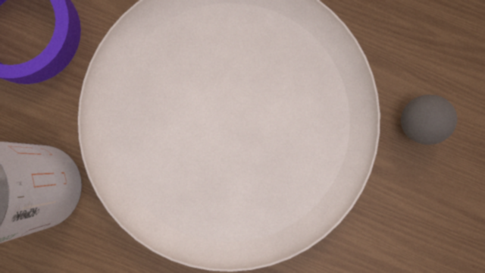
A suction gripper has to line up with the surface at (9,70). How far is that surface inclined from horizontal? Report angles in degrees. 0°
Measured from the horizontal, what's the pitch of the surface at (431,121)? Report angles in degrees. 22°
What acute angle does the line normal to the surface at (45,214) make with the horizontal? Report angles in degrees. 0°
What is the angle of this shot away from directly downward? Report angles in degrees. 4°
